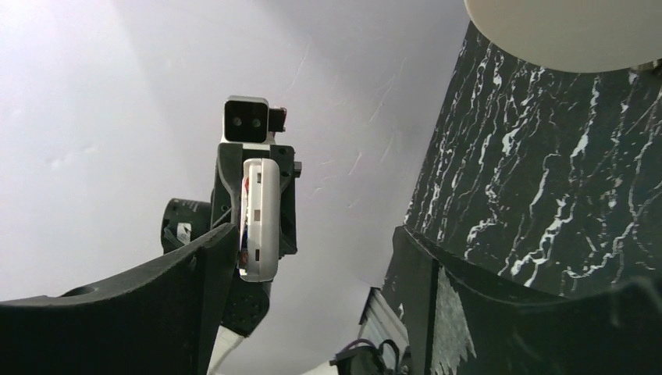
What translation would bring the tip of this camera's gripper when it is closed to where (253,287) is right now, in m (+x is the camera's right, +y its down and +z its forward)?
(-0.076, 0.085, 0.211)

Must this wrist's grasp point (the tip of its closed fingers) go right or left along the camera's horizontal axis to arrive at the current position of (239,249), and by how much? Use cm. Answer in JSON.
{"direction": "left", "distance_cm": 3.2}

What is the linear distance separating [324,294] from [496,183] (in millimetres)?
456

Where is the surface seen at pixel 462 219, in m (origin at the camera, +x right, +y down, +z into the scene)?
(0.217, 0.048, 0.559)

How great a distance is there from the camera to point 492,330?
6.1 cm

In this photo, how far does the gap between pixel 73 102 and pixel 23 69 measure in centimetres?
9.8

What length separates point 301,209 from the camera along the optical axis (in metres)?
0.747

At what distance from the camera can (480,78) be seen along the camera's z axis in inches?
25.00

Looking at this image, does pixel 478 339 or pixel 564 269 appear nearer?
pixel 478 339

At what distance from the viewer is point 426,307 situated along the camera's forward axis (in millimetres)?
100

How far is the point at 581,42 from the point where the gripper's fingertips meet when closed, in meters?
0.318

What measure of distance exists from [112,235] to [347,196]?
49.4 centimetres

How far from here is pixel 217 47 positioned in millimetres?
676

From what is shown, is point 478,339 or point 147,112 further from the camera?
point 147,112

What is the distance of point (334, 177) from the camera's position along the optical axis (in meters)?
0.751

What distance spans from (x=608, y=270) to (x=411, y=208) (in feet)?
1.454

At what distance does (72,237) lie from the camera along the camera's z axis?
670 millimetres

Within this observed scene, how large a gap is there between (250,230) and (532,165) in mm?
432

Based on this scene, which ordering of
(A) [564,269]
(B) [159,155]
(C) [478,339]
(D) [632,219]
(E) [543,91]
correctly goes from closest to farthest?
1. (C) [478,339]
2. (D) [632,219]
3. (A) [564,269]
4. (E) [543,91]
5. (B) [159,155]

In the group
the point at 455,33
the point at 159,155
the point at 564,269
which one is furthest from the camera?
the point at 455,33

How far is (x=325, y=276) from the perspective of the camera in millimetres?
774

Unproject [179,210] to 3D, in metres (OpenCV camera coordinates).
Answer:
(-0.159, 0.020, 0.351)

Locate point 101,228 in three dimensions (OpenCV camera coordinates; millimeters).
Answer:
(-466, 76, 678)

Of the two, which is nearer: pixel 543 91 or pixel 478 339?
pixel 478 339

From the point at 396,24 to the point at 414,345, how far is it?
29.76 inches

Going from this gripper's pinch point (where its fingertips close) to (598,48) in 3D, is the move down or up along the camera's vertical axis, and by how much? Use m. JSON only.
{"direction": "up", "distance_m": 0.147}

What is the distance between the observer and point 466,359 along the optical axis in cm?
7.3
